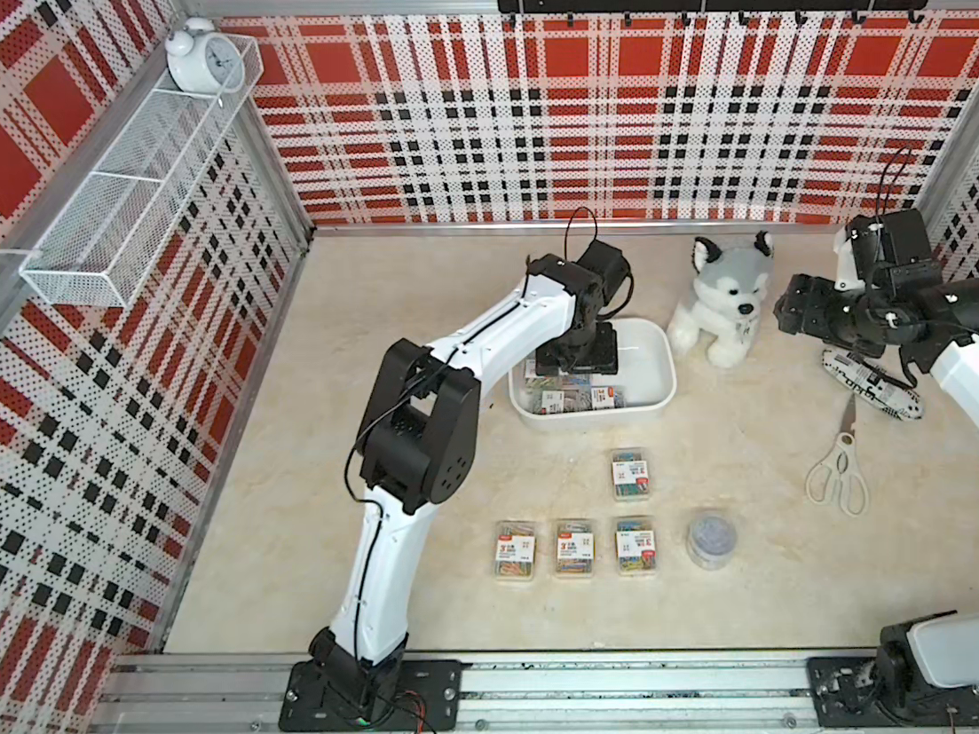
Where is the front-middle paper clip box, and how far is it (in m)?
(517, 540), 0.843 m
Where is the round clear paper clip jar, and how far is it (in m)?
(710, 540), 0.842 m
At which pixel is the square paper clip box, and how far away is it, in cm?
(635, 540), 84.4 cm
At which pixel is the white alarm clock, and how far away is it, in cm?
(201, 59), 81.0 cm
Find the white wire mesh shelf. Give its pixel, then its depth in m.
(99, 248), 0.696 m
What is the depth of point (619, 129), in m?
1.135
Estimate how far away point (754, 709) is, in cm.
74.6
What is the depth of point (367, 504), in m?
0.597
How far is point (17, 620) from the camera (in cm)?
64.4
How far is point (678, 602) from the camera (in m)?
0.825
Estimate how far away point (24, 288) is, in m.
0.623
